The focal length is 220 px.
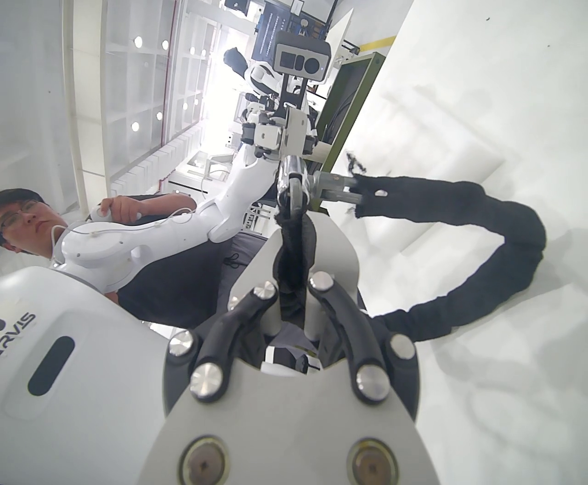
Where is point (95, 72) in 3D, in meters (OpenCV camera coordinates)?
(-3.031, -2.456, 3.050)

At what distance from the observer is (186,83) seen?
5591mm

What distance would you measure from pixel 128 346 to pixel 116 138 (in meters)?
5.414

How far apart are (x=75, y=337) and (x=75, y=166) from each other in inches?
191.80

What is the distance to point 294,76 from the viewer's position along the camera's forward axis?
269 mm

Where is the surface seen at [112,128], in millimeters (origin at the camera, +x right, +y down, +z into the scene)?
(-3441, -1993, 3966)

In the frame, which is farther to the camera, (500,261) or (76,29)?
(76,29)

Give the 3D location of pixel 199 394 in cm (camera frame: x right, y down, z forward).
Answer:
(-2.4, 4.1, 5.4)

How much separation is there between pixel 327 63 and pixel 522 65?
0.662ft

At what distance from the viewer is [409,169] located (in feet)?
0.981

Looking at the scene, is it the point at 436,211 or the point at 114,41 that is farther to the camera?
the point at 114,41

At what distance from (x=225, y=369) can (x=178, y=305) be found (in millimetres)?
766

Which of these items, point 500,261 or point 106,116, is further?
point 106,116

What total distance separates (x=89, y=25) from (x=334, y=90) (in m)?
4.345

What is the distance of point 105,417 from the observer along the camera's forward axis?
23.7cm

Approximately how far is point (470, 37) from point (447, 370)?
1.351 ft

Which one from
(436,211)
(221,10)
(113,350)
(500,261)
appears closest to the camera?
(436,211)

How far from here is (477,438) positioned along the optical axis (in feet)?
0.522

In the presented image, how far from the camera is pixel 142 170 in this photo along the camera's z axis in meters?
4.717

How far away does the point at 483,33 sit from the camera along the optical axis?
0.249 m

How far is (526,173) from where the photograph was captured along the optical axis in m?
0.182

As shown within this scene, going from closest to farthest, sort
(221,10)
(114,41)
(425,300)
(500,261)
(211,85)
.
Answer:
1. (500,261)
2. (425,300)
3. (114,41)
4. (221,10)
5. (211,85)

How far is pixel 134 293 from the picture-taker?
2.166ft
